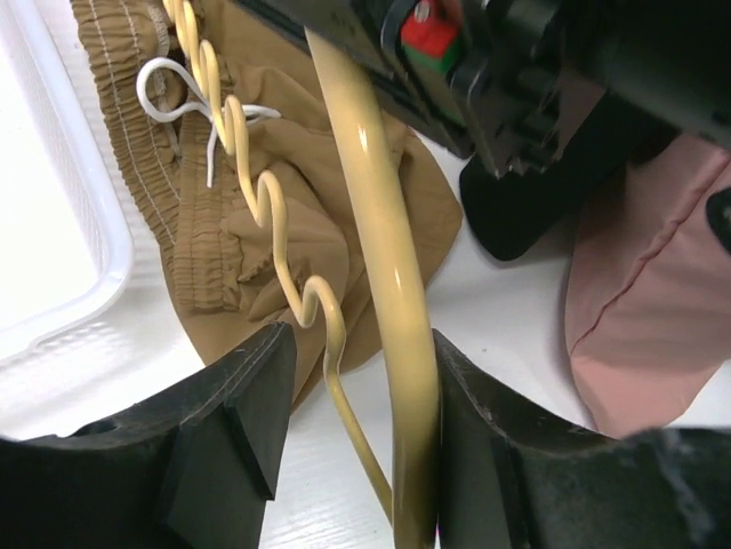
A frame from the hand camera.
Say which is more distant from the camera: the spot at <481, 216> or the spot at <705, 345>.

The spot at <481, 216> is farther.

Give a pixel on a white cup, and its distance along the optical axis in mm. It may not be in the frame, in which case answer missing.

missing

